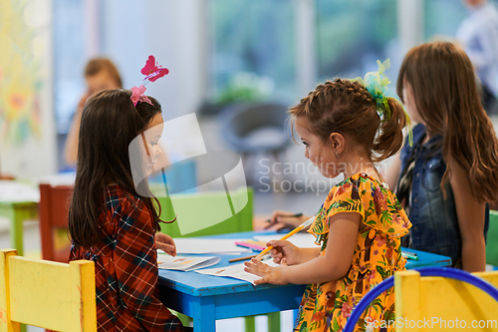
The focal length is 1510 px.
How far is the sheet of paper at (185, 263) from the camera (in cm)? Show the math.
Edges: (157, 258), (219, 261)
Actual span ~ 12.5 cm
Span in the image = sqrt((219 - 157)**2 + (261 - 258)**2) = 62 px
Distance = focal length * actual span / span in the image = 1510 * 12.5 / 62 = 304.4 cm
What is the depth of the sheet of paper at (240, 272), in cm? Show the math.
Edges: (195, 271), (272, 259)
Actual span ~ 15.2 cm
Span in the image = sqrt((272 - 195)**2 + (271 - 259)**2) = 78 px
Distance = focal length * actual span / span in the image = 1510 * 15.2 / 78 = 294.3 cm
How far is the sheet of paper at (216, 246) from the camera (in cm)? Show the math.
Edges: (176, 250), (250, 250)
Actual span ~ 15.7 cm
Span in the image = 250 - 176 = 74 px
Distance = focal length * actual span / span in the image = 1510 * 15.7 / 74 = 320.4 cm
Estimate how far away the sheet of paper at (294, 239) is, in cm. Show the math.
Edges: (253, 238), (315, 238)
Actual span ~ 13.4 cm
Span in the image = 315 - 253 = 62 px
Distance = focal length * actual span / span in the image = 1510 * 13.4 / 62 = 326.4 cm
